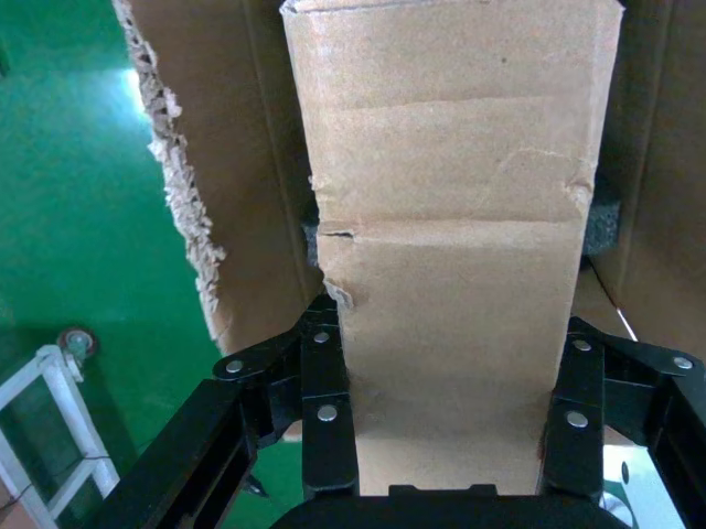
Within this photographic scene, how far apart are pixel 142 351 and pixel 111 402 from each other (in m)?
0.315

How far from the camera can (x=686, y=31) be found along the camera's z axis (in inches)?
10.41

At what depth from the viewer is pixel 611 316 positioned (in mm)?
371

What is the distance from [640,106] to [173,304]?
1382mm

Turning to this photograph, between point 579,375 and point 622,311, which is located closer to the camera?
point 579,375

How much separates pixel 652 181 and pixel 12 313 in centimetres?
183.6

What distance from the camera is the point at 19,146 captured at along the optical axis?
1.278 meters

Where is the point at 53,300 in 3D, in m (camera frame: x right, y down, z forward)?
(-0.928, 0.112, 1.533)

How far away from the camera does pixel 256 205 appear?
33.1 cm

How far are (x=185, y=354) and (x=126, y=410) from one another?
40.4 centimetres

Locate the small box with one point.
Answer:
(456,220)

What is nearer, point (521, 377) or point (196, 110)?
point (521, 377)

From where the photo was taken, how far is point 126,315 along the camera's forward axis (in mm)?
1521

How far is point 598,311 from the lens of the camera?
378 millimetres

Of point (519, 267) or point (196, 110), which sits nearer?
point (519, 267)

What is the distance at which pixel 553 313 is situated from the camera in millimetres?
97

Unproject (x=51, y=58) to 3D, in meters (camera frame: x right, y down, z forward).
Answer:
(-0.696, -0.477, 1.147)

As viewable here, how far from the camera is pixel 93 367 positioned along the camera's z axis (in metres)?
1.663
